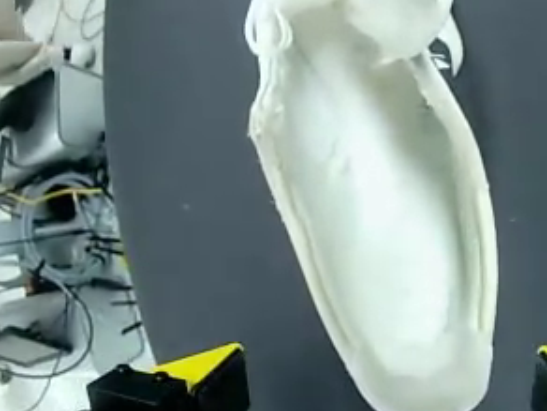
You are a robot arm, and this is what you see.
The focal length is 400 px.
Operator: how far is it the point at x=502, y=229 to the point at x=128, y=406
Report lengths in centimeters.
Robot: 21.0
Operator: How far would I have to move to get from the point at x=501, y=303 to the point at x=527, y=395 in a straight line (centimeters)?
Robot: 7.1
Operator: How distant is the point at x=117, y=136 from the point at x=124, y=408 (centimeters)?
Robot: 23.8
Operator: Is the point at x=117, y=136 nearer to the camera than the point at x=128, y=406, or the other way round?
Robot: point at x=128, y=406
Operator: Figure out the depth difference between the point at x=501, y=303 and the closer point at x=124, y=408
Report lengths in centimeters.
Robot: 12.8
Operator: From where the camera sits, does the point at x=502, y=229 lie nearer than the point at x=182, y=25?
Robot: Yes
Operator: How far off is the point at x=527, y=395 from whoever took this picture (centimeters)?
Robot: 19.7
